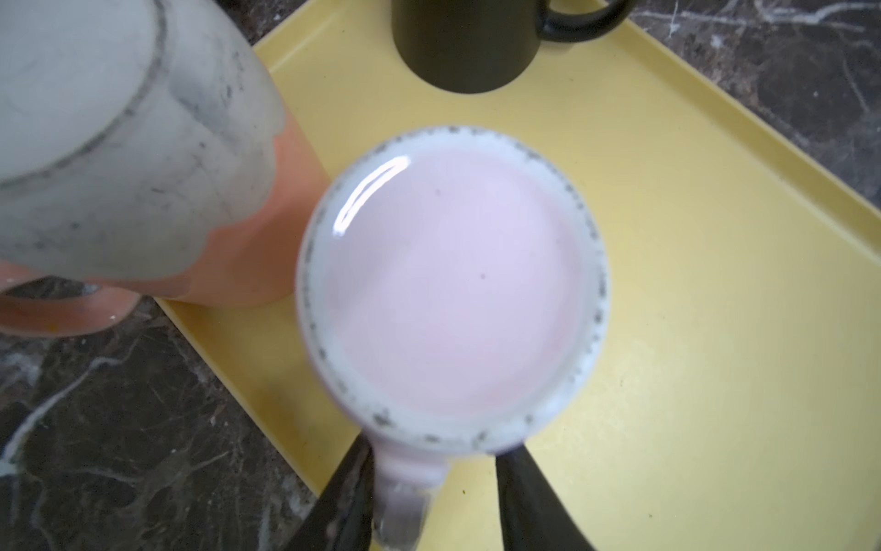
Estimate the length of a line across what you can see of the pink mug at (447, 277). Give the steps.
True size ≈ 6.5 cm
Opposite edges: (397, 137), (509, 449)
Apparent size = sqrt((509 - 397)^2 + (449 - 137)^2) = 331 px
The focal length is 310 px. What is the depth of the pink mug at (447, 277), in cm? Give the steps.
Depth = focal length * true size / apparent size = 310 * 6.5 / 331 = 6.1 cm
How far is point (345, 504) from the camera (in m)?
0.07
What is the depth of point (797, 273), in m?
0.16
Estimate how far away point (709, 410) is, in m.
0.15
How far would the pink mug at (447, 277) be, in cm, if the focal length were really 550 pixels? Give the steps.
Depth = focal length * true size / apparent size = 550 * 6.5 / 331 = 10.8 cm
